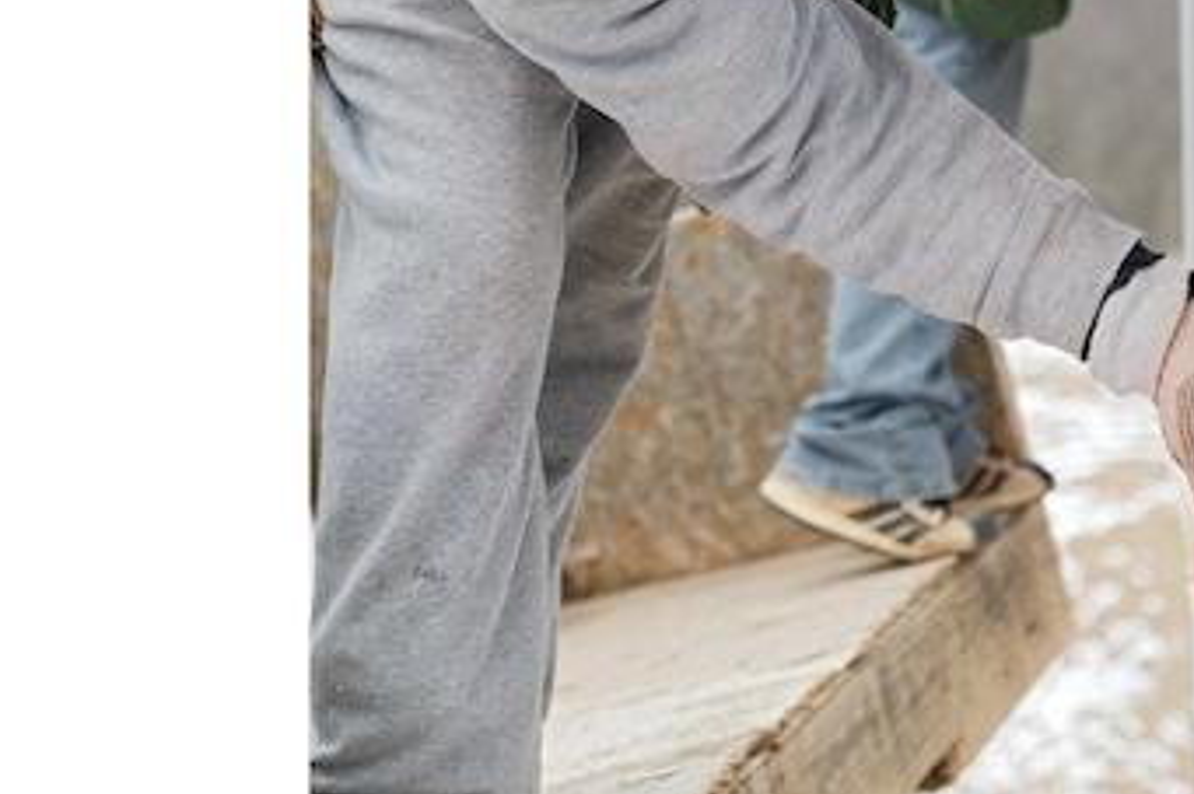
depth from camera for the striped sneaker at pixel (x=877, y=522)
(in meters)

4.70 m

